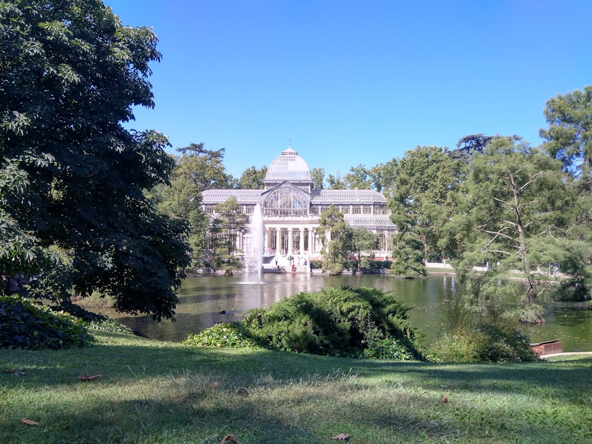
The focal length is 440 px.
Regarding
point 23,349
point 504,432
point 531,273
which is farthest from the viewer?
point 531,273

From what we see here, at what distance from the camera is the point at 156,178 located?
37.0ft

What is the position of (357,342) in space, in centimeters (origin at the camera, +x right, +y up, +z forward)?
(124, -241, 870)

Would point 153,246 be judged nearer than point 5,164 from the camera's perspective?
No

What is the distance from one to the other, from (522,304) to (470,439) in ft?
56.3

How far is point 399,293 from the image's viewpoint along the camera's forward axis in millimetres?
24578

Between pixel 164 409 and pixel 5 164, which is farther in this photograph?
pixel 5 164

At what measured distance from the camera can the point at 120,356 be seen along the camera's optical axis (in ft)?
18.4

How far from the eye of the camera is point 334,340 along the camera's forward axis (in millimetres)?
8312

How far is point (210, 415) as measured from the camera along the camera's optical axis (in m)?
3.13

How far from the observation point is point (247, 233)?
4766 centimetres

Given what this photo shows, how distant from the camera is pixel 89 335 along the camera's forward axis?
6914 millimetres

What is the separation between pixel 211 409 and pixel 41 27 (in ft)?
32.1

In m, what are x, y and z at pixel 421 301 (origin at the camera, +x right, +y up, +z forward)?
(6.28, -3.97, 21.86)

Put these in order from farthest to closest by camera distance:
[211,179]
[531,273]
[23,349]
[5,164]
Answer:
[211,179] → [531,273] → [5,164] → [23,349]

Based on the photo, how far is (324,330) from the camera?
27.5ft

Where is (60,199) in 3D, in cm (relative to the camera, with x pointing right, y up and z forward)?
(-565, 53, 1044)

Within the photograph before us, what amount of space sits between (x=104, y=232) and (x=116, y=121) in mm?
2799

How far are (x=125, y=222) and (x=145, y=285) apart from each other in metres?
1.60

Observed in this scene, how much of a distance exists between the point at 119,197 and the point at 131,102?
2.64 meters

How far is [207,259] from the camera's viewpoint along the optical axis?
36.9 meters

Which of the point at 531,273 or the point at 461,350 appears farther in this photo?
the point at 531,273

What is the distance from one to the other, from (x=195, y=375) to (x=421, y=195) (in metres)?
46.8
